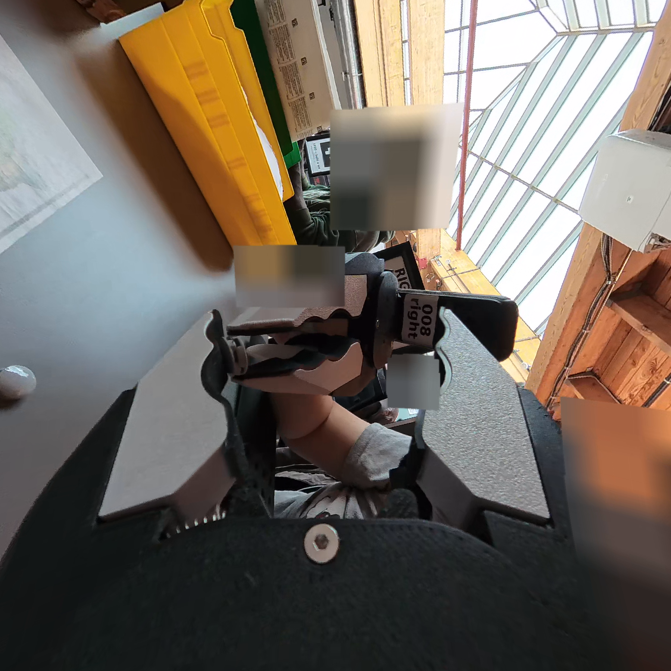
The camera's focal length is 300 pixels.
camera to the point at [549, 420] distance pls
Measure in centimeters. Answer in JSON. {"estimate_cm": 7.7}
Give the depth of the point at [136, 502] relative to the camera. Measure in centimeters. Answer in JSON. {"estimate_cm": 5.9}
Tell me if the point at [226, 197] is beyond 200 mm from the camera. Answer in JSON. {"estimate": true}
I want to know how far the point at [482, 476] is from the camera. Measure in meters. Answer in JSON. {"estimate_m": 0.065}
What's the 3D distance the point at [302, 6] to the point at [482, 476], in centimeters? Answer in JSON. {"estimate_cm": 78.7}
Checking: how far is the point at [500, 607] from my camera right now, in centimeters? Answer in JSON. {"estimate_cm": 4.4}
